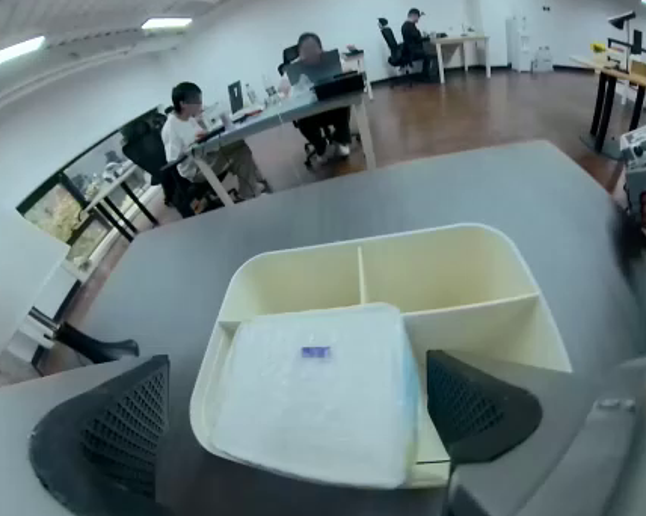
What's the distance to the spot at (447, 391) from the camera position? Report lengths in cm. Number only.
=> 9.4
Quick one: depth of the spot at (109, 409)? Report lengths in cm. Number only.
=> 5.0
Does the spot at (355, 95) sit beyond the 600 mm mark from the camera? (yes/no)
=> Yes.
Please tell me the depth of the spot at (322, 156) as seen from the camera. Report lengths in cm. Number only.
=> 208.7
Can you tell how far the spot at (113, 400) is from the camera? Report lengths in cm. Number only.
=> 5.3
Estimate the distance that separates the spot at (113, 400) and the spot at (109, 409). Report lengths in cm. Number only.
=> 0.4
